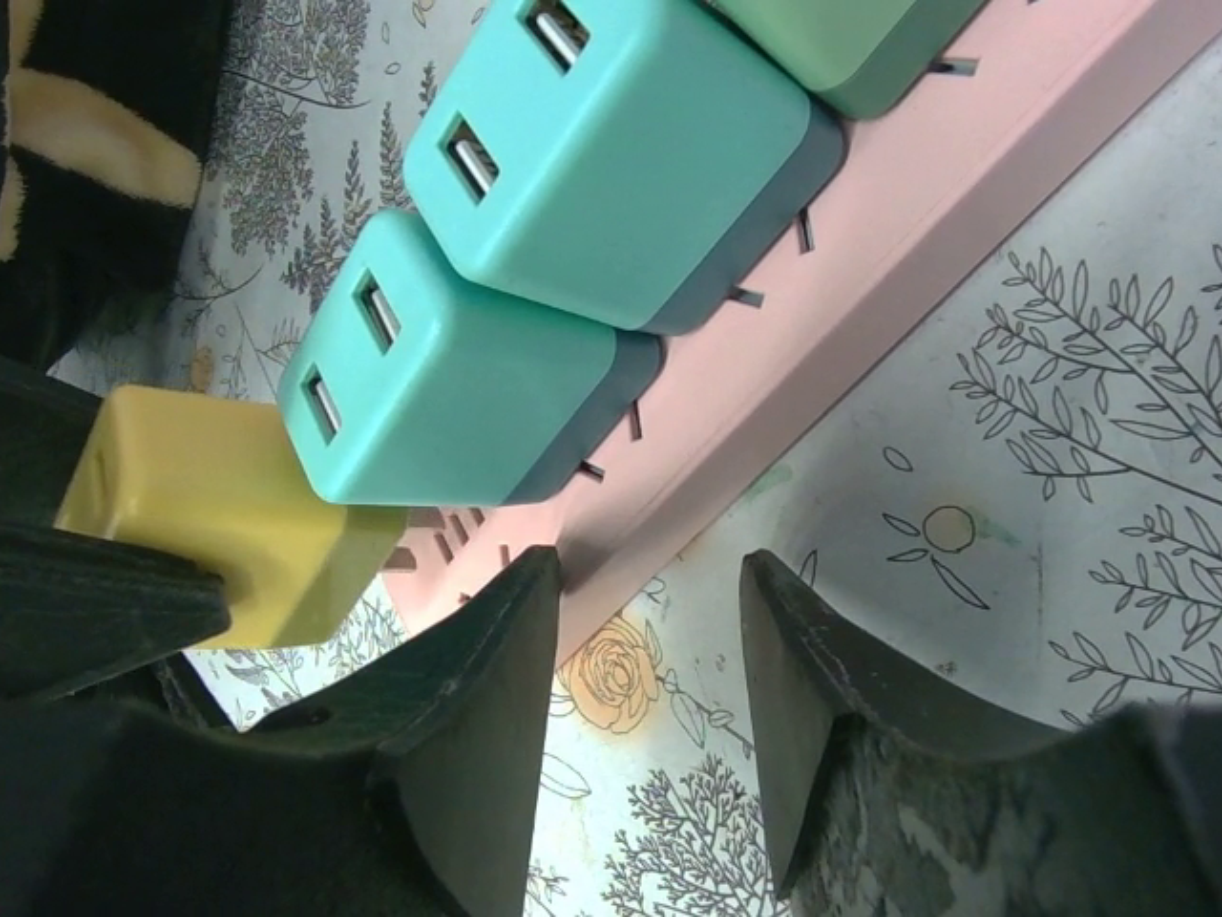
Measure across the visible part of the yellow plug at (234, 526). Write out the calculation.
Real size ≈ 5.0 cm
Edge pixels: (97, 419), (347, 614)
Apparent size = √((347 - 97)² + (614 - 419)²) = 317 px
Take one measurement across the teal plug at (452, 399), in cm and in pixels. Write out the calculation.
Real size ≈ 4.6 cm
Edge pixels: (310, 326), (577, 463)
Apparent size = √((577 - 310)² + (463 - 326)²) = 300 px
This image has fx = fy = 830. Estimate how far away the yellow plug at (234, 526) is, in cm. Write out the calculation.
Depth = focal length × real size / apparent size = 830 × 5.0 / 317 = 13.1 cm
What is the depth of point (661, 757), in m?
0.172
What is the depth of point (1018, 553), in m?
0.130
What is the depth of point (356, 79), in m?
0.245
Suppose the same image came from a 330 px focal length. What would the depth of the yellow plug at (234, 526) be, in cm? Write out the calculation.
Depth = focal length × real size / apparent size = 330 × 5.0 / 317 = 5.2 cm
